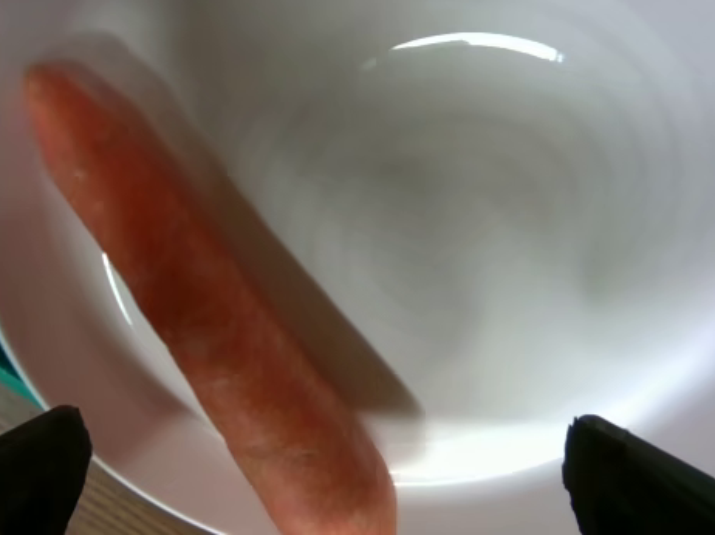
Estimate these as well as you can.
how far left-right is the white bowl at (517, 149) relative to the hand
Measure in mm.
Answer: Right 41mm.
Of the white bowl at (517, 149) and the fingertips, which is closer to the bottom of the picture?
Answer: The fingertips.
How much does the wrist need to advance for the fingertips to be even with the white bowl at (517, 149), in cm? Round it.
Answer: 3cm.
